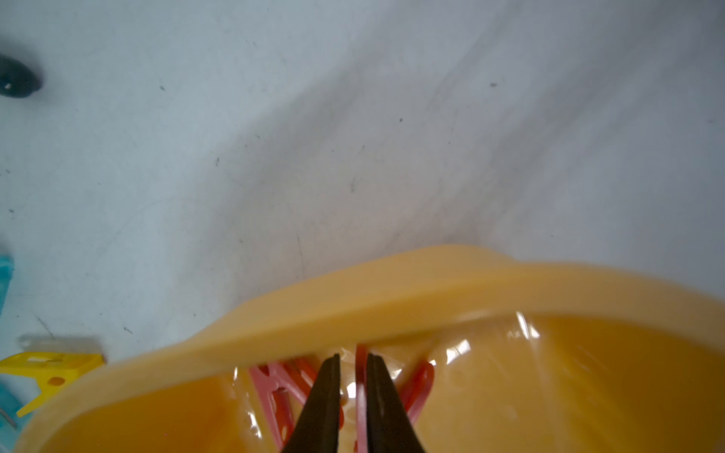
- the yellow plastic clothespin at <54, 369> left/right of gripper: left
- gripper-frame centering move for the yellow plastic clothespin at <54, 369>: 14.5 cm left; 2.4 cm down
